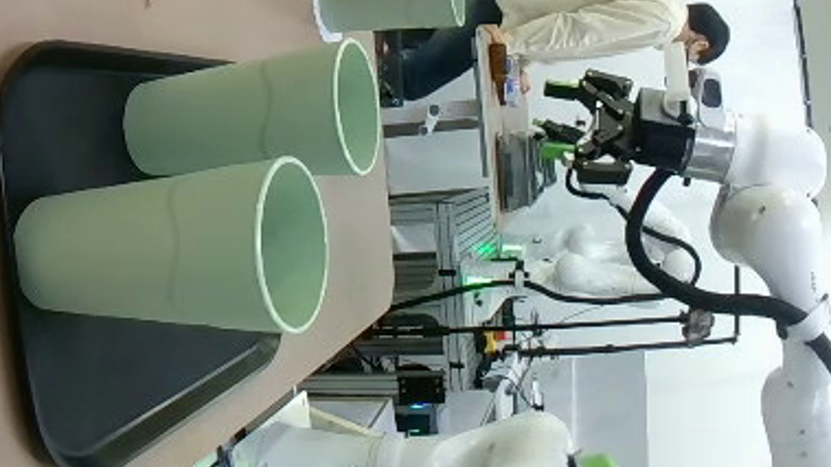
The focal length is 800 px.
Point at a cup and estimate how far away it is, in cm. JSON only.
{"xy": [224, 248], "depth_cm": 35.3}
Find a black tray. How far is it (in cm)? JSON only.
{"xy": [112, 384], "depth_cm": 50.6}
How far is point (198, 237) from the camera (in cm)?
35.9
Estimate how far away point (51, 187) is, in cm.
44.8
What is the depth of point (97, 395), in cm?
48.8
